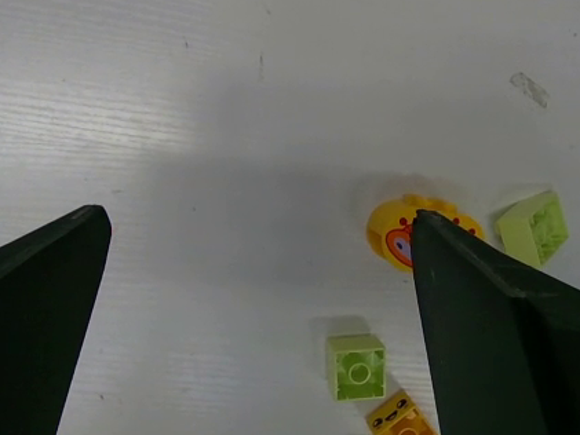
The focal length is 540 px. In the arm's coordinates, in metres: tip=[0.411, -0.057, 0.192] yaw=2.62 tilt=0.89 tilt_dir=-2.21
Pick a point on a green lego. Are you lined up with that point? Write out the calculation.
Green lego: pixel (357, 358)
Spot straight below the gripper: (221, 186)
Offset right in the picture ≈ 0.080 m
Offset up in the picture ≈ -0.102 m
Picture right, in the arm's axes = (cos(yaw), sin(yaw)) = (cos(2.62), sin(2.62)) = (-0.867, 0.498)
Picture up, in the arm's axes = (-sin(yaw), cos(yaw)) = (-0.498, -0.867)
Move = offset right * picture right + offset up * picture up = 0.080 * (-0.867, 0.498) + (-0.102) * (-0.498, -0.867) = (-0.019, 0.128) m
New position = tip + move = (0.411, -0.057) + (-0.019, 0.128) = (0.392, 0.071) m
Length of the move = sqrt((-0.019)^2 + 0.128^2) = 0.129 m
Lined up (within 0.02 m)? 0.129 >= 0.02, so no
